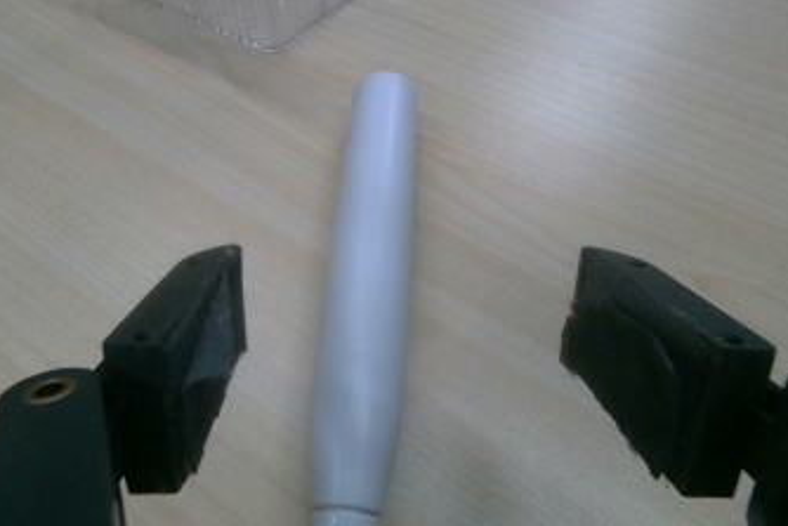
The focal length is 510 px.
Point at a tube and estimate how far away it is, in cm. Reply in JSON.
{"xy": [369, 279], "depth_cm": 15.2}
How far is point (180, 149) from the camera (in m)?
0.201
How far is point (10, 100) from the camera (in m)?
0.216
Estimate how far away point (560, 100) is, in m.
0.222
